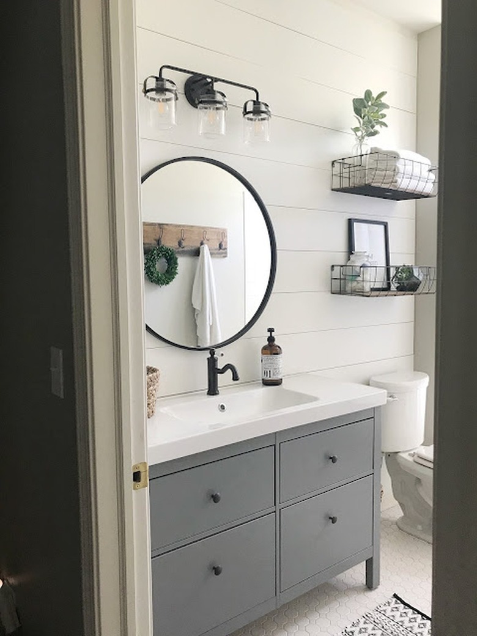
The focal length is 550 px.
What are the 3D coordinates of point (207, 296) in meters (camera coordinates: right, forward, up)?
(-0.13, 2.30, 0.09)

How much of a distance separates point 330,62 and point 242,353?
1469mm

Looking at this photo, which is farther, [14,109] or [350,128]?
[350,128]

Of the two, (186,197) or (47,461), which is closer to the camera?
(47,461)

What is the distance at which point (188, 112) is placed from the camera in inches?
86.1

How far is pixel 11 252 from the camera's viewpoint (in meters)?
1.58

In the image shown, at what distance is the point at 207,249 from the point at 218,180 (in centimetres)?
29

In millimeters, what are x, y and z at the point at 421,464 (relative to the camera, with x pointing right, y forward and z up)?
(889, 2689, -711)

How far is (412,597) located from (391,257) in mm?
1695

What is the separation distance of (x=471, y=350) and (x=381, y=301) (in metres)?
2.63

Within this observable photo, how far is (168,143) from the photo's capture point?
2.14 meters

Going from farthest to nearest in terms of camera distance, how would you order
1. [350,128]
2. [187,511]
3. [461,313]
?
[350,128] > [187,511] > [461,313]

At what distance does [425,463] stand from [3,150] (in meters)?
2.25

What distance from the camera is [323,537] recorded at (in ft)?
7.07

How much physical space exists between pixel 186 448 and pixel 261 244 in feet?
3.56

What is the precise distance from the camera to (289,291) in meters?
2.56

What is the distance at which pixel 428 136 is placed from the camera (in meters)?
3.07

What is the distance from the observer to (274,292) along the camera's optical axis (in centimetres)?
250

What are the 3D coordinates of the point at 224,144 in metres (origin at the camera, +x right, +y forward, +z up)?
(-0.06, 2.30, 0.72)

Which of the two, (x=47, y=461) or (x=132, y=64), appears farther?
(x=47, y=461)

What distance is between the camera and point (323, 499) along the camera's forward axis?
2.14 metres

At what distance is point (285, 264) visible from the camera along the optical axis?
255cm

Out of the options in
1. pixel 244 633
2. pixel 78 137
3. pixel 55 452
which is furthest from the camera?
pixel 244 633
